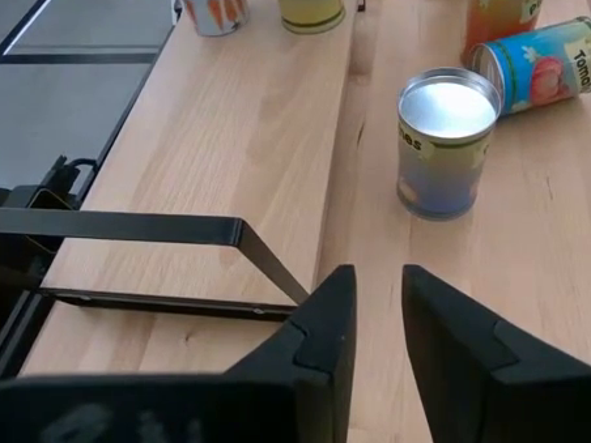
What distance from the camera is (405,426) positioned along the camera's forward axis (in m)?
0.26

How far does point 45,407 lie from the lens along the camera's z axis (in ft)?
0.12

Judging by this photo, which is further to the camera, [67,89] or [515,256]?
[67,89]

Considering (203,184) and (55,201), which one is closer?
(203,184)

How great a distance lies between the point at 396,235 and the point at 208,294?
15.1 centimetres

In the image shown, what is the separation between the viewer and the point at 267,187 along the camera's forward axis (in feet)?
1.08

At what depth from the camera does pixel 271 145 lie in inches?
13.91

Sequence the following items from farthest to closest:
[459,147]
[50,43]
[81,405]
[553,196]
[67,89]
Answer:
[50,43] → [67,89] → [553,196] → [459,147] → [81,405]

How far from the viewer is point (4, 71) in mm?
2050

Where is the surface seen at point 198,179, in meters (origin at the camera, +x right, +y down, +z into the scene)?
(-0.076, -0.033, 0.348)

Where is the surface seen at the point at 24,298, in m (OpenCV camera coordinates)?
(-0.222, 0.064, 0.376)

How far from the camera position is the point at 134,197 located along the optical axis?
35.1 cm

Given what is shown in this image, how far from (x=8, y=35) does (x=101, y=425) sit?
2747 mm

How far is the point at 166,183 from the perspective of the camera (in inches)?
13.89

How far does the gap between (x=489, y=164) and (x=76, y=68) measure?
205.8 centimetres

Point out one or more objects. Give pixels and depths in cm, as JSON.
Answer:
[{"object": "blue-label can", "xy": [540, 64], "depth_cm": 32.7}, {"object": "silver-top can", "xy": [445, 140], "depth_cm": 26.0}]

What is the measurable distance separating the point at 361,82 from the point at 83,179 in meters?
0.29

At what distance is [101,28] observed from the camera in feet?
6.97
